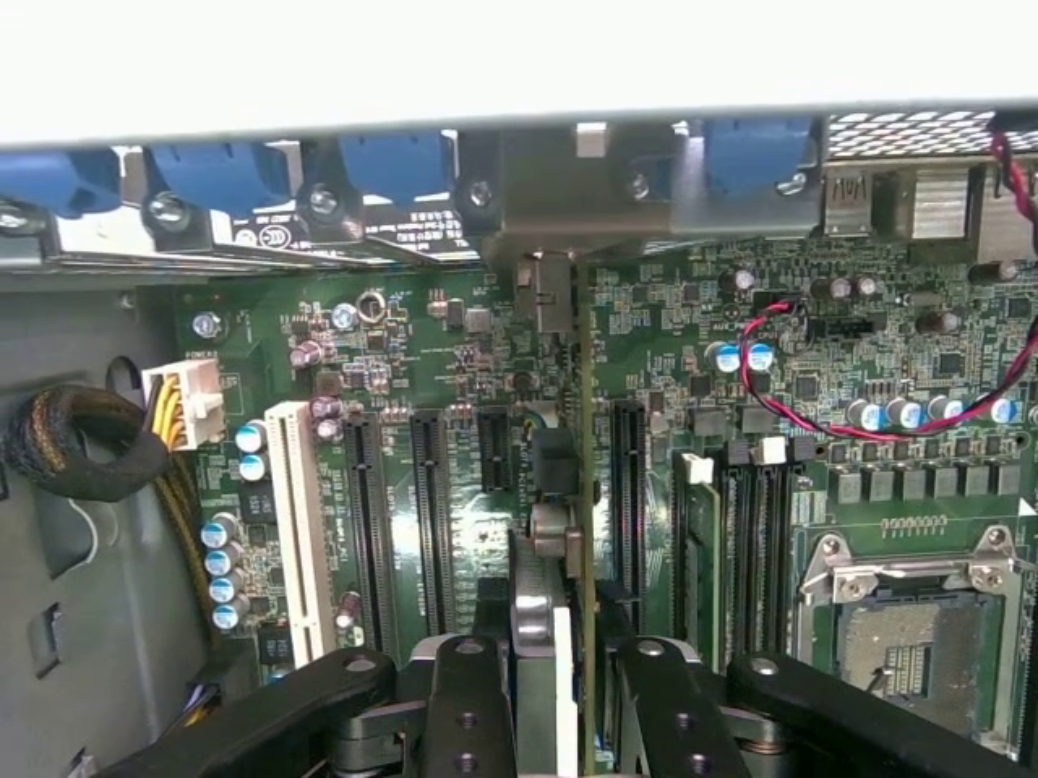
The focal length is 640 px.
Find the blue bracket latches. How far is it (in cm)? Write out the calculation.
Pixel: (388, 161)
Opposite edges: (347, 171), (448, 165)
Size in pixels = √((448 − 347)² + (171 − 165)²) = 101 px
Actual size ≈ 1.1 cm
Distance from the camera = focal length × actual size ÷ size in pixels = 640 × 1.1 ÷ 101 = 7.0 cm
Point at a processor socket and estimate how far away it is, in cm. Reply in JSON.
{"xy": [910, 626], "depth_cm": 21.2}
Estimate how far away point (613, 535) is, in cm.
20.4
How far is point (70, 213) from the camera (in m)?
0.076
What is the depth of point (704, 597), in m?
0.205
